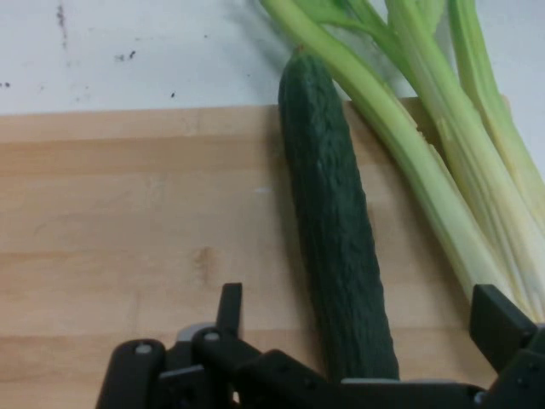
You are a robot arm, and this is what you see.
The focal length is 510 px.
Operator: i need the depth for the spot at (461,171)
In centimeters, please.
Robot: 27.4 centimeters
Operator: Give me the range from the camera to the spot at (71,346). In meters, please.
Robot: 0.279 meters
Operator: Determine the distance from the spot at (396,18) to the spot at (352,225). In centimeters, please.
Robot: 14.3 centimeters
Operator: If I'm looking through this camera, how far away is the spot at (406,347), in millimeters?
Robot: 273 millimeters
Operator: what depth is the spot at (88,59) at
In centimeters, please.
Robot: 35.4 centimeters
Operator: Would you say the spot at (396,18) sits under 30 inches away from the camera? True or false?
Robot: true
